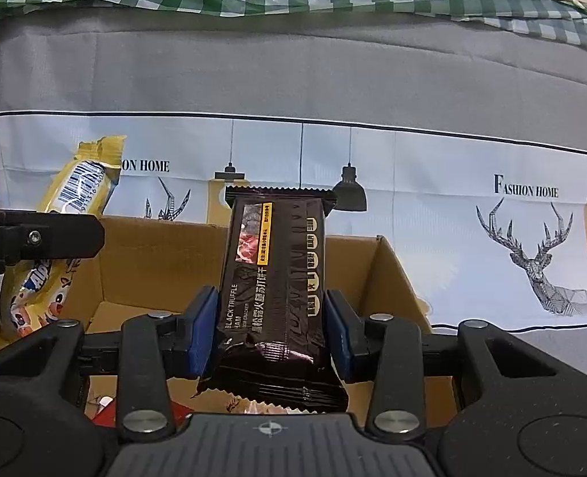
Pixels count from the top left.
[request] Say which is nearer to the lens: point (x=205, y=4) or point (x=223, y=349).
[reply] point (x=223, y=349)
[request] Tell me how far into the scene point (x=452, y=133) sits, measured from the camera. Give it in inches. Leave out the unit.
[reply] 23.9
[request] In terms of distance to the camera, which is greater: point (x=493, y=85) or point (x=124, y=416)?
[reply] point (x=493, y=85)
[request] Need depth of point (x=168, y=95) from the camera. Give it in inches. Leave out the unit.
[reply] 22.5
